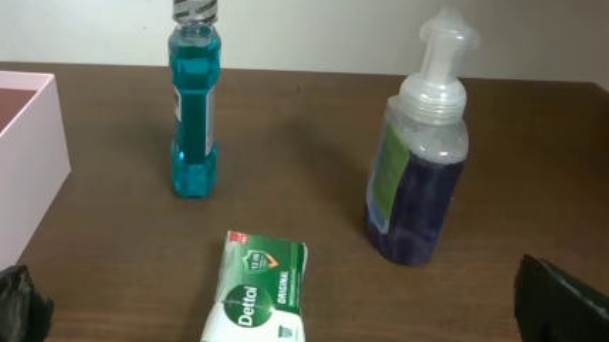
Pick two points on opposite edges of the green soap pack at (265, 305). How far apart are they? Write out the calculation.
Real span ~ 4.9 cm
Opposite edges: (215, 298), (300, 311)
Apparent span = sqrt((300 - 215)**2 + (311 - 298)**2) = 86 px
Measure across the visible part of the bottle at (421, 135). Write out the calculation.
Real span ~ 5.5 cm
Opposite edges: (383, 126), (467, 146)
Apparent span = sqrt((467 - 383)**2 + (146 - 126)**2) = 86 px
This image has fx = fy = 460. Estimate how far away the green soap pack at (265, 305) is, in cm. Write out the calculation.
Distance from the camera = focal length * real span / apparent span = 460 * 4.9 / 86 = 26.2 cm
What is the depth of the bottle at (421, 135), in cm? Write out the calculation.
Distance from the camera = focal length * real span / apparent span = 460 * 5.5 / 86 = 29.4 cm
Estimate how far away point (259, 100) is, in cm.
55.6
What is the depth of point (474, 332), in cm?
28.8
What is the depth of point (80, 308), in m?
0.285
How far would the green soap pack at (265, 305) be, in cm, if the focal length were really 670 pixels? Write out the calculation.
Distance from the camera = focal length * real span / apparent span = 670 * 4.9 / 86 = 38.2 cm
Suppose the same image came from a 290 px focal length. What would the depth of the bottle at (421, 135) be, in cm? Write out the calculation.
Distance from the camera = focal length * real span / apparent span = 290 * 5.5 / 86 = 18.5 cm
